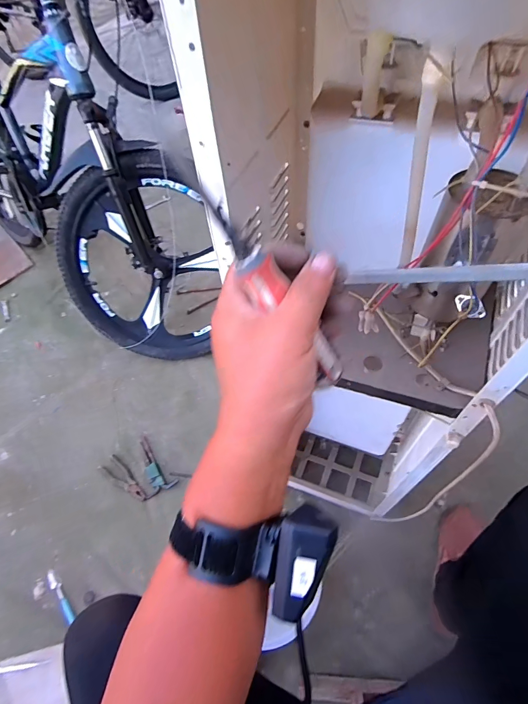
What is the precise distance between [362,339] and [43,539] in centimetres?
97.5

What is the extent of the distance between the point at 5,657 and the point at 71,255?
976 mm

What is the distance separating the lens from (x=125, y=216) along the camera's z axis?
0.92 m

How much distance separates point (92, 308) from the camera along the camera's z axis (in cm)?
105.5

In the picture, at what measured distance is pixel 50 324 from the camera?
129.5cm

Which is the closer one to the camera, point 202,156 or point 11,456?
point 202,156

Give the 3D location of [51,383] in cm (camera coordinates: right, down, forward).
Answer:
(-67.5, 10.7, 114.8)

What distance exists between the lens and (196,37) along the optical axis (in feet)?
0.75

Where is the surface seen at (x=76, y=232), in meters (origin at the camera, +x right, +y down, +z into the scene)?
(-0.478, -0.295, 0.966)

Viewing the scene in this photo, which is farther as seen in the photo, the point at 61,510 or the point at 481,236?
the point at 61,510

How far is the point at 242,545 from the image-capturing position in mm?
214

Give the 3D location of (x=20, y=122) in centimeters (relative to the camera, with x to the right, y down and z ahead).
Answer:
(-68.9, -63.9, 110.7)

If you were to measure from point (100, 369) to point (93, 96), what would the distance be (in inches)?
27.54

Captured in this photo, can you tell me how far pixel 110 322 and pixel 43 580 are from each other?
0.70m

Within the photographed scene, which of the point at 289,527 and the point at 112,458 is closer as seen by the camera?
the point at 289,527

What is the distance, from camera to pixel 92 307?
1.05 m

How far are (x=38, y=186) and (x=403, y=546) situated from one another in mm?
1416

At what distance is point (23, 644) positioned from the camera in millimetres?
774

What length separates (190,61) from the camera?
23.9 centimetres

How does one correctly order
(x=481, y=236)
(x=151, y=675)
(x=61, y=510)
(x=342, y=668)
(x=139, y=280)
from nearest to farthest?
(x=151, y=675) → (x=481, y=236) → (x=342, y=668) → (x=61, y=510) → (x=139, y=280)

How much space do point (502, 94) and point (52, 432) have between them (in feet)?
3.94

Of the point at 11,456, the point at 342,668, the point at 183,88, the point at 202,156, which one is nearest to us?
the point at 183,88

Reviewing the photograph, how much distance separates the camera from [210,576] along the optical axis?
0.21 meters
